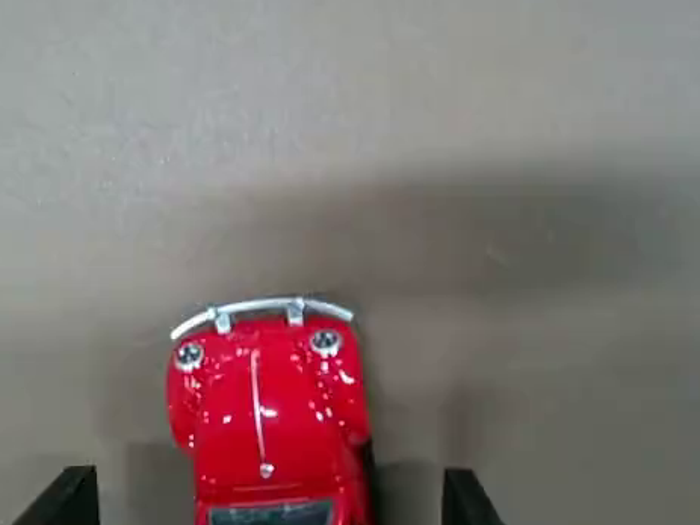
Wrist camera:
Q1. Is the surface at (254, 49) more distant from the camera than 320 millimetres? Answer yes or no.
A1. no

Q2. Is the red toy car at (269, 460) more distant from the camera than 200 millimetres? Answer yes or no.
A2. no

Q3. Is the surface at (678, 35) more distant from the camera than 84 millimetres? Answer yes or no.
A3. yes

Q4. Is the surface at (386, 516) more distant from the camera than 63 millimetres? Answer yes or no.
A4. yes

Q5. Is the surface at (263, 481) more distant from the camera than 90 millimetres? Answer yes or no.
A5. yes

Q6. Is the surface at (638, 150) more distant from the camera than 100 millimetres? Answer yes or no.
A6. yes

